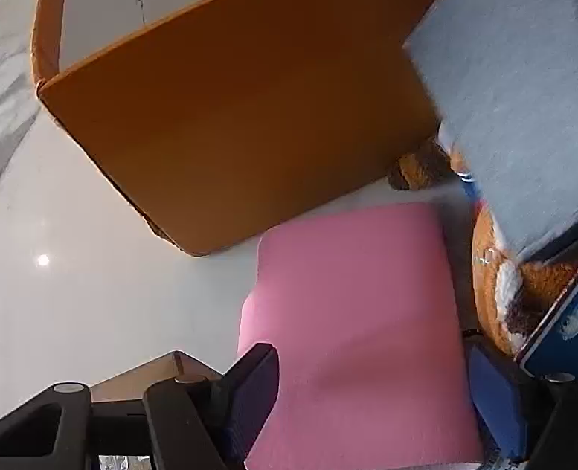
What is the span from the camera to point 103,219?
28.3 centimetres

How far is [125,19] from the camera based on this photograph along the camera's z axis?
30.8 centimetres

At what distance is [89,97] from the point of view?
0.163 metres

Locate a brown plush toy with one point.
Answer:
(506, 277)

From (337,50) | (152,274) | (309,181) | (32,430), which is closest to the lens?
(32,430)

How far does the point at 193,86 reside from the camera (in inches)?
6.83

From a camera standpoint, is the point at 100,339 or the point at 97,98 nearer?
the point at 97,98

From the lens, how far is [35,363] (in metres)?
0.255

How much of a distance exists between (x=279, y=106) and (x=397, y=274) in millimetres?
72

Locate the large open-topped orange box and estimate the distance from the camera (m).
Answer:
[242, 98], 0.185 m

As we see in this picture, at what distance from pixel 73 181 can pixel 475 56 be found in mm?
246

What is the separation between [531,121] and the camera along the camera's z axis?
10.9 centimetres

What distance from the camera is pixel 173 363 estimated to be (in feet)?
0.588

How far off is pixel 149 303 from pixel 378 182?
11.9 centimetres

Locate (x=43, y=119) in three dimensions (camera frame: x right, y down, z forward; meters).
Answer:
(-0.165, -0.074, 0.339)

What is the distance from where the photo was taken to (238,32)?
0.161 m

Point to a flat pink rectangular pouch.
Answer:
(361,329)

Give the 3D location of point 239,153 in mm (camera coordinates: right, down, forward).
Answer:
(-19, -30, 207)

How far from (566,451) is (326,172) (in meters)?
0.175

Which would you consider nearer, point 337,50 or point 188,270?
point 337,50
